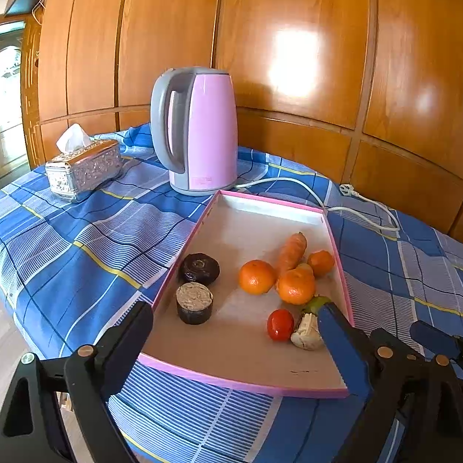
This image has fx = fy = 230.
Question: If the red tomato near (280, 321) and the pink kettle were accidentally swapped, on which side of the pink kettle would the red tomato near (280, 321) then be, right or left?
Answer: left

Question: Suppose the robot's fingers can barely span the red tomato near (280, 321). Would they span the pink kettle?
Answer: no

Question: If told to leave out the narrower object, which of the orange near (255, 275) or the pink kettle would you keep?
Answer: the pink kettle

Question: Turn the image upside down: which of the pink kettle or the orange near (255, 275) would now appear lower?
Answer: the pink kettle

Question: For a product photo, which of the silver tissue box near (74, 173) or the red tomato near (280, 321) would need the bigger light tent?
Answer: the silver tissue box

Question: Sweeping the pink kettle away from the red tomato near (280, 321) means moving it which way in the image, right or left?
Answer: left

